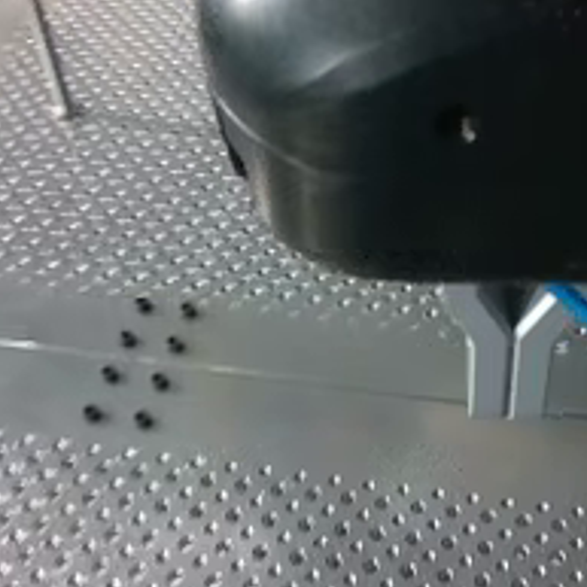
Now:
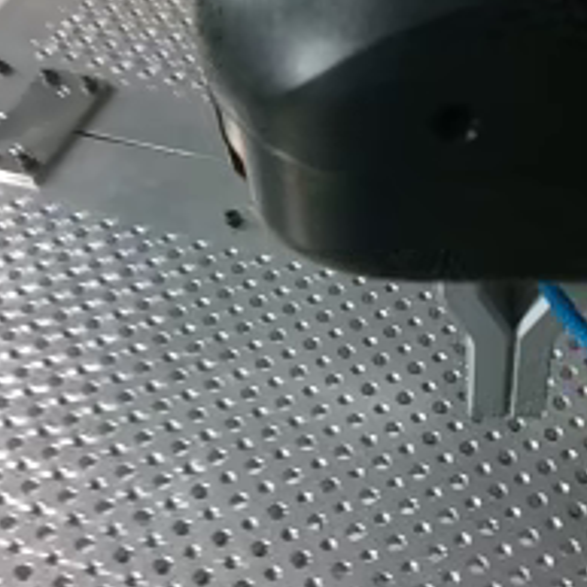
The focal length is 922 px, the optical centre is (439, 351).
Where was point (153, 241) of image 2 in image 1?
[9, 447]
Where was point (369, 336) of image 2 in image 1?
[246, 528]
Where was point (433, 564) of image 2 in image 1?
out of view
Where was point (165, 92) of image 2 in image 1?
[10, 281]
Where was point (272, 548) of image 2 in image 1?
out of view
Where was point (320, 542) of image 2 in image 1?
out of view
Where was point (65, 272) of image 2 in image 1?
out of view
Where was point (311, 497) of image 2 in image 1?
out of view
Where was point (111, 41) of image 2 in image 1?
out of view
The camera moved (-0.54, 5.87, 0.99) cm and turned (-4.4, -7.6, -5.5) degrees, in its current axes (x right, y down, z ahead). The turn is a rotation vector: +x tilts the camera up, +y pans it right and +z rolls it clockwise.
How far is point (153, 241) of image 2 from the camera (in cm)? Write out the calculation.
Match in image 1: (9, 447)
Lens distortion: small
Without the rotation = (9, 447) rotated by (4.4, 7.6, 5.5) degrees = (148, 339)
Parallax in y = 339 − 241 = 98 px
Pixels from centre = 339 − 351 = -12 px
Depth = (focal length × move down − pixels from centre × move ahead) ÷ parallax = (922 × 5.87 − (-12) × 0.99) ÷ 98 = (5412.14 − (-11.88)) ÷ 98 = 5424.02 ÷ 98 = 55.3 cm
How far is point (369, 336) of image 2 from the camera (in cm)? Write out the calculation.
Match in image 1: (246, 528)
Lens distortion: small
Without the rotation = (246, 528) rotated by (4.4, 7.6, 5.5) degrees = (360, 440)
Parallax in y = 440 − 336 = 104 px
Pixels from centre = 440 − 351 = 89 px
Depth = (focal length × move down − pixels from centre × move ahead) ÷ parallax = (922 × 5.87 − 89 × 0.99) ÷ 104 = (5412.14 − 88.11) ÷ 104 = 5324.03 ÷ 104 = 51.2 cm
